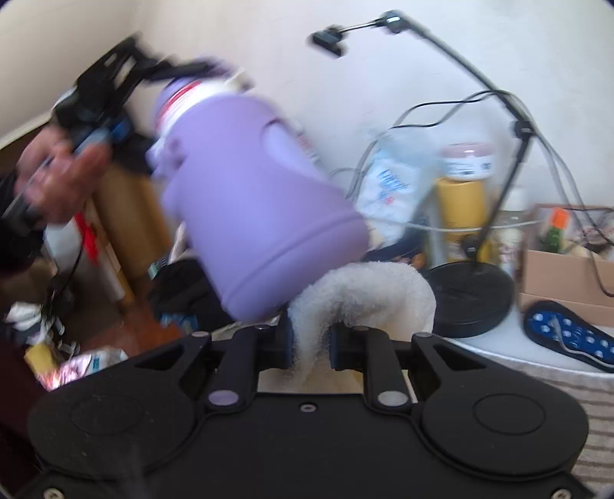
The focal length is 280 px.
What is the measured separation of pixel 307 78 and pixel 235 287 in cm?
70.7

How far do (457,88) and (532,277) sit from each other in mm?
345

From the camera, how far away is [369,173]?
16.50 inches

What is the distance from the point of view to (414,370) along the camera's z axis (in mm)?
80

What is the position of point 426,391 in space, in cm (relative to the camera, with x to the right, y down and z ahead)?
(3.3, 3.9, 6.6)

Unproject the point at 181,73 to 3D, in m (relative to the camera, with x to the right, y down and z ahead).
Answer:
(-0.082, -0.113, 0.147)

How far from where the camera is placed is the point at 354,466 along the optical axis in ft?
0.124

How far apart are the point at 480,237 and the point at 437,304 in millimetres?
119

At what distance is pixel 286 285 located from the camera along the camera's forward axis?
0.109m

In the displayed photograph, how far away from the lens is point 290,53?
2.119 ft

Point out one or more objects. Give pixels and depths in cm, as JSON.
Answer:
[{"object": "white fluffy cloth", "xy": [364, 296], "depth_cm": 10.8}, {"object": "tabletop", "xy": [510, 351], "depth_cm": 26.3}]

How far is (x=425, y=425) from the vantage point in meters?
0.045

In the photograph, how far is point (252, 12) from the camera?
0.649m

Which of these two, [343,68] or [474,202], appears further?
[343,68]

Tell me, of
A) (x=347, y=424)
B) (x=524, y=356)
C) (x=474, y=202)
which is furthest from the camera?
(x=474, y=202)

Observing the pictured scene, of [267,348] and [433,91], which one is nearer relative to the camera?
[267,348]

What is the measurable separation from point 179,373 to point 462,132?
549mm

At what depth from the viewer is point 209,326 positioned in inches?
19.67
